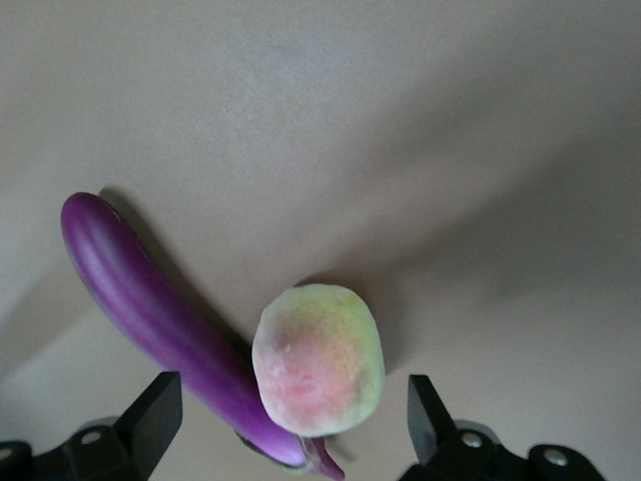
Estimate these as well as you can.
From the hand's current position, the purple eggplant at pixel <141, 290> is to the left.
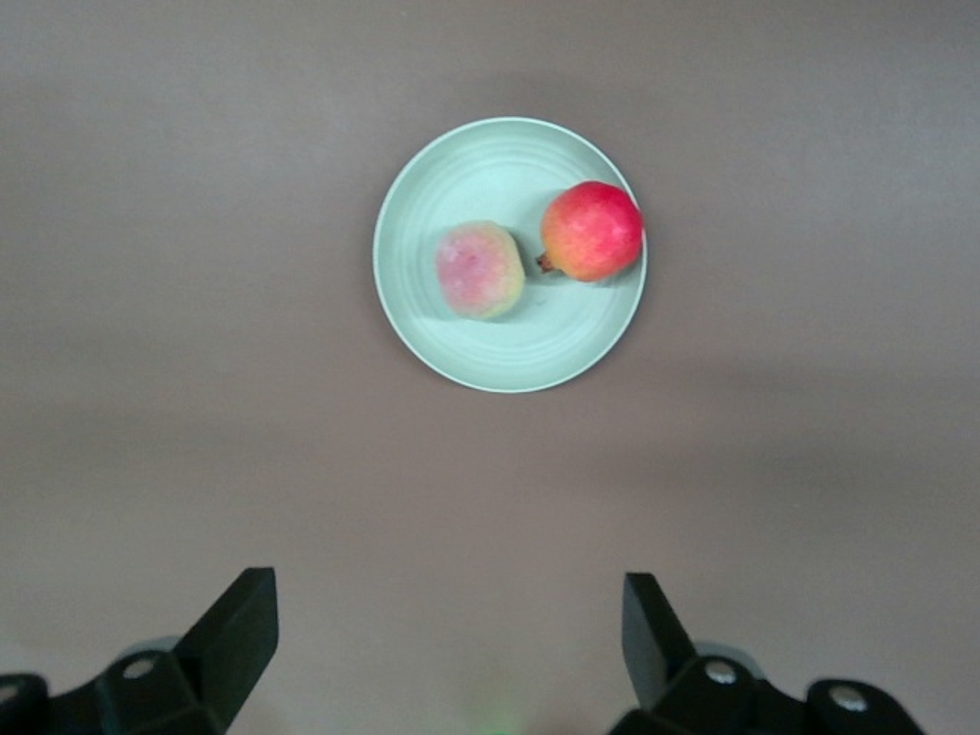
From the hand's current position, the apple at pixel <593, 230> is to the right.
